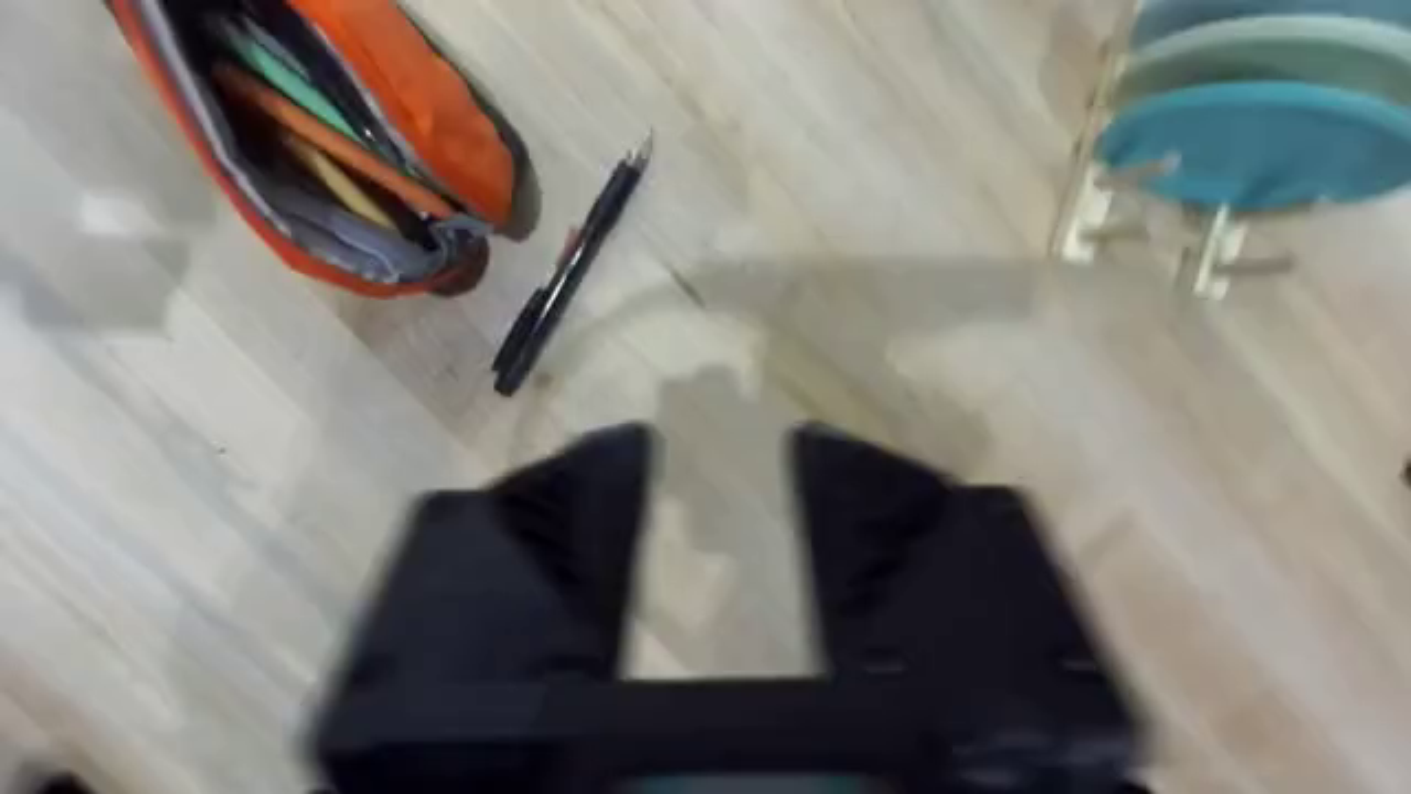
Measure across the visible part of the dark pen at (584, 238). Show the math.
Actual size ≈ 13.5 cm
Edges: (497, 391), (638, 146)
Apparent size = √((638 − 497)² + (391 − 146)²) = 283 px
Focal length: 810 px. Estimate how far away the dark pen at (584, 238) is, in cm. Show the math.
Distance from the camera = focal length × actual size ÷ apparent size = 810 × 13.5 ÷ 283 = 38.6 cm
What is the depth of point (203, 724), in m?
0.417
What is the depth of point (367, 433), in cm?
39.9
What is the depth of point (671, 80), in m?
0.382
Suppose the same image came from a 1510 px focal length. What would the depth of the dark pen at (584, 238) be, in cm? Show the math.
Distance from the camera = focal length × actual size ÷ apparent size = 1510 × 13.5 ÷ 283 = 72.0 cm
